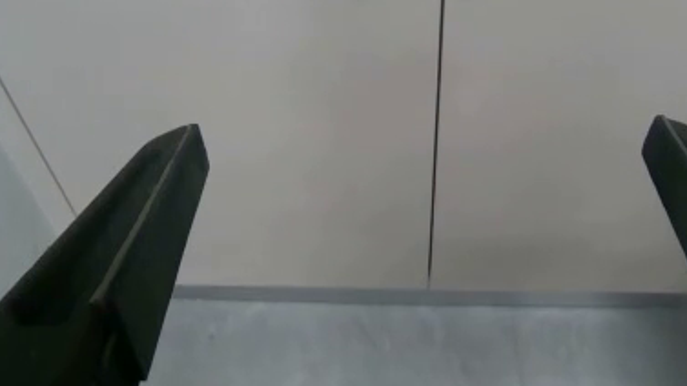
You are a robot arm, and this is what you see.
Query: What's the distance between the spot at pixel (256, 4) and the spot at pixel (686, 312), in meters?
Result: ~0.70 m
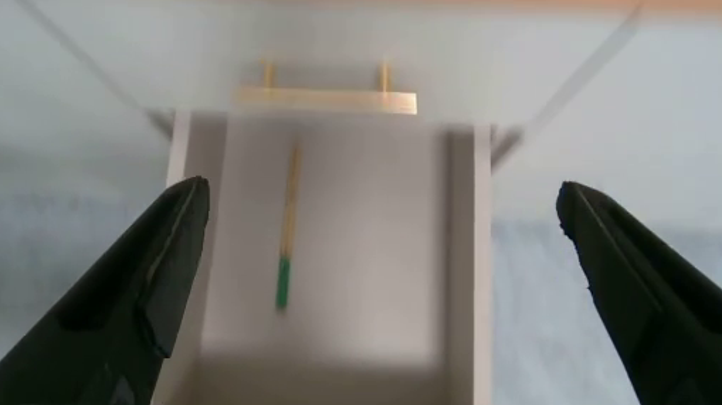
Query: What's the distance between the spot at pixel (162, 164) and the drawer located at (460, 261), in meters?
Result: ~0.41 m
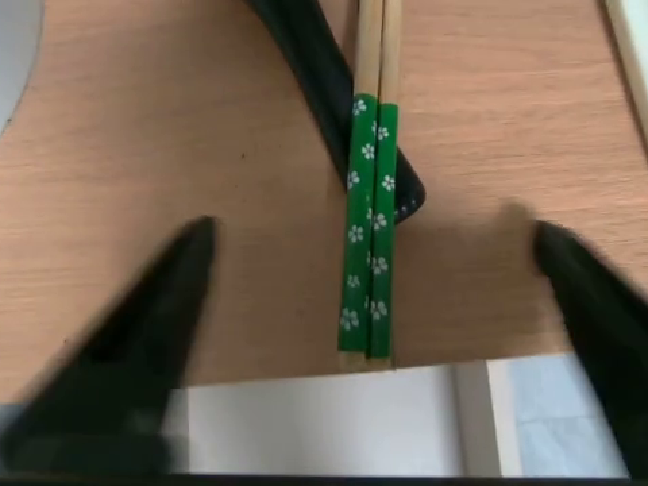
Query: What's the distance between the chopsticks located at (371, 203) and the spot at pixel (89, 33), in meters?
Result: ~0.12 m
